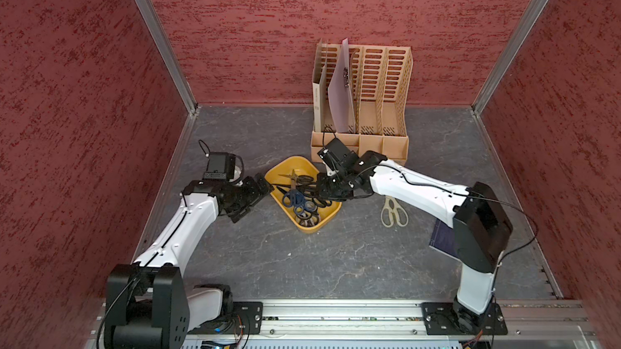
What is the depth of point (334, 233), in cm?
89.9
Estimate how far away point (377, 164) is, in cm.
62.1
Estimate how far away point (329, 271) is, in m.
0.832
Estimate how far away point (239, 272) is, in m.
0.830
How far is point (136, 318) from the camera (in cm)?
42.3
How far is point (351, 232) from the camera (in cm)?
90.3
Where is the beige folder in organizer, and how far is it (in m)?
(318, 116), 0.963 m
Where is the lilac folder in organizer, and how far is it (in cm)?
(343, 116), 109.9 cm
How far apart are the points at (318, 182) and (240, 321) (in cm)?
39.3
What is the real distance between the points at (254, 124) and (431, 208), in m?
0.810
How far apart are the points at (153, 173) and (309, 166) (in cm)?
52.5
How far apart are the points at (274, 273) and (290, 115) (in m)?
0.590
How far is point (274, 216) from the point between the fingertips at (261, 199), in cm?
9.6
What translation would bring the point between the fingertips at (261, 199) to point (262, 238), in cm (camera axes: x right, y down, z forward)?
-0.2, 12.1, 2.1
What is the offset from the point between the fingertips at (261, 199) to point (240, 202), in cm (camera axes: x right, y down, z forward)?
-2.5, -2.0, -12.7
